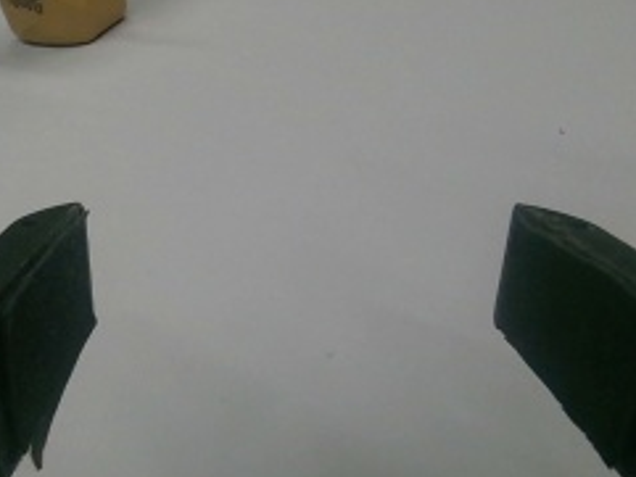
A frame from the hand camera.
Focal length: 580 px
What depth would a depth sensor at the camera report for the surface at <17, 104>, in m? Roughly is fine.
I'd say 0.30 m.

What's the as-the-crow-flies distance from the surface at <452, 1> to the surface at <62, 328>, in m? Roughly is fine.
Best guess: 0.34 m.

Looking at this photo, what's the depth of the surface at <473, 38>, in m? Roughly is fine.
0.31 m from the camera.

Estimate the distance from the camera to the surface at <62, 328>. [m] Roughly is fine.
It's roughly 0.08 m from the lens.

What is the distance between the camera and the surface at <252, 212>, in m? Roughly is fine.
About 0.22 m from the camera.

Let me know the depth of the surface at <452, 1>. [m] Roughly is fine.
About 0.35 m from the camera.

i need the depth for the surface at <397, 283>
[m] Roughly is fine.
Close to 0.19 m.

